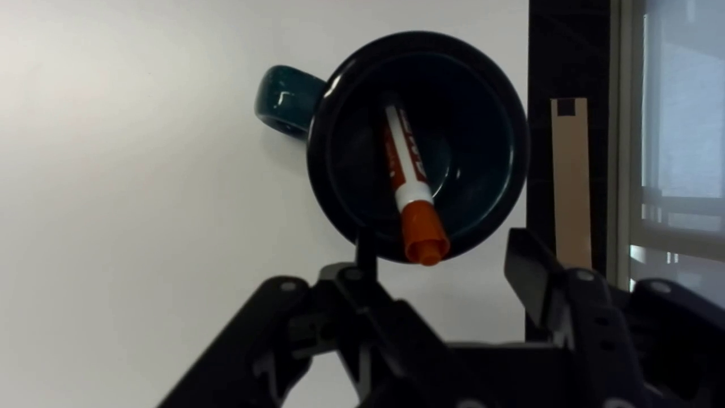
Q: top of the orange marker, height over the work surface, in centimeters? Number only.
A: 10
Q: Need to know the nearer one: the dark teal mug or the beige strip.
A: dark teal mug
